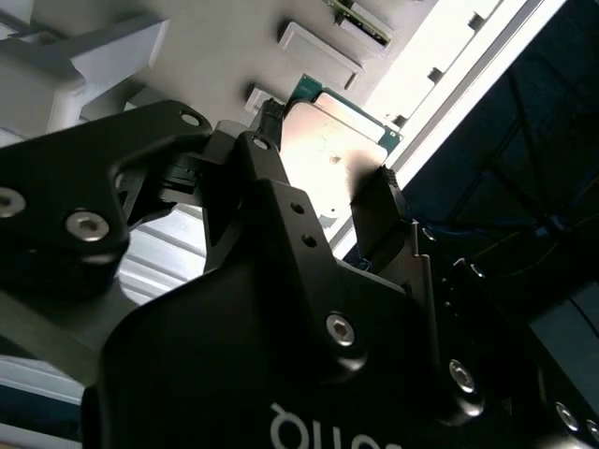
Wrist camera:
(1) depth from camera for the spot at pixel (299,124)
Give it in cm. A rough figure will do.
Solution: Somewhere near 14 cm.
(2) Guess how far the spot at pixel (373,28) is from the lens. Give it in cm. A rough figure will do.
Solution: Depth: 22 cm.
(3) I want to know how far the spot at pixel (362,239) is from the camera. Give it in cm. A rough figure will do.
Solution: I'd estimate 15 cm.
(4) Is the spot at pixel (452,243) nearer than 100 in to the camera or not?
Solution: Yes.
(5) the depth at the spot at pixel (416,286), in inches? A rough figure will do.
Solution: It's roughly 4 in from the lens.
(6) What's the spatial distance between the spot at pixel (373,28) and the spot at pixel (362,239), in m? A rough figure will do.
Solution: Best guess: 0.14 m.
